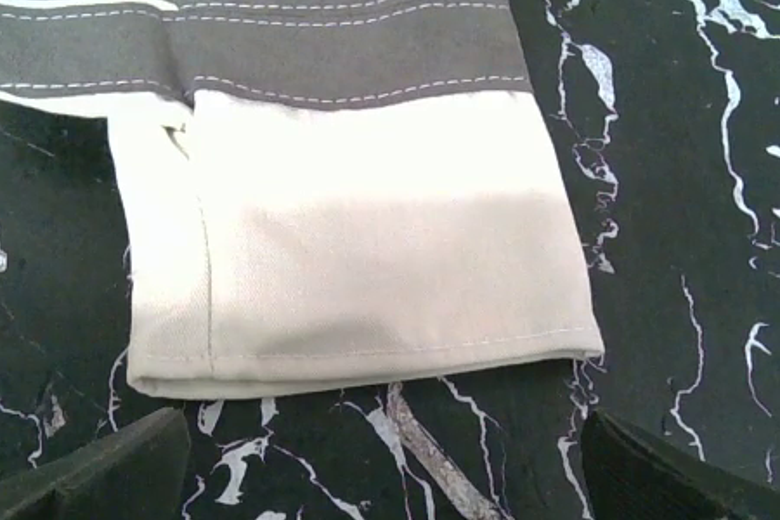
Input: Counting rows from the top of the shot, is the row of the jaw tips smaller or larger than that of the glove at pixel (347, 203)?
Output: Larger.
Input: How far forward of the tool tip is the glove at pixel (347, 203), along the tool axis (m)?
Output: 0.071 meters.
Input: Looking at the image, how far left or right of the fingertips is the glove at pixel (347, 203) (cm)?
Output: 1.2 centimeters to the left.
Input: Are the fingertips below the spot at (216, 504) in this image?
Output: No.
